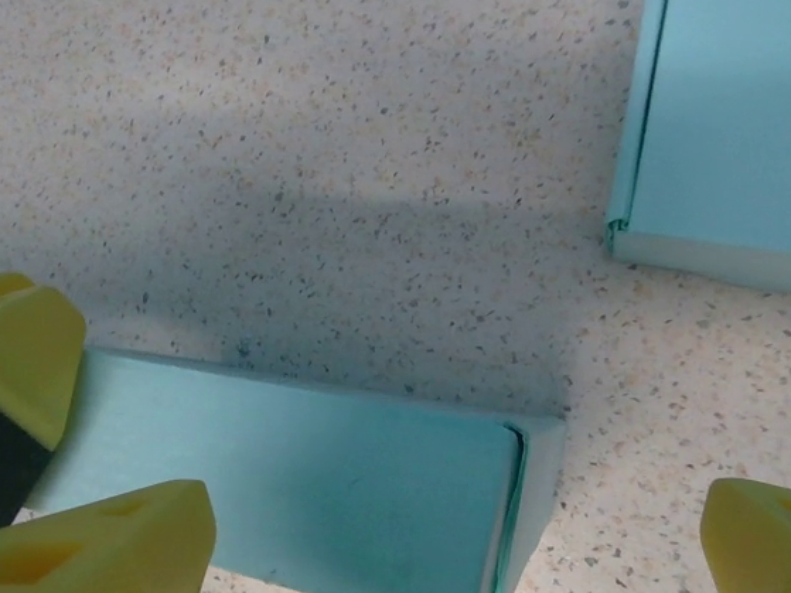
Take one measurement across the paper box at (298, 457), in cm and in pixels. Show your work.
Actual size ≈ 4.2 cm
Edge pixels: (279, 583), (310, 387)
Size in pixels = √((310 - 279)² + (583 - 387)²) = 198 px
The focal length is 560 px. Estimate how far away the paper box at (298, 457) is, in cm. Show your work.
Depth = focal length · actual size / size in pixels = 560 · 4.2 / 198 = 11.9 cm
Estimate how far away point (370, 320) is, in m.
0.24
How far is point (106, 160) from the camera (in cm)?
29.2
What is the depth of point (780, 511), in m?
0.07
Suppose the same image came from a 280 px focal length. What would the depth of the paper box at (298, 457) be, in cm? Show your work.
Depth = focal length · actual size / size in pixels = 280 · 4.2 / 198 = 5.9 cm
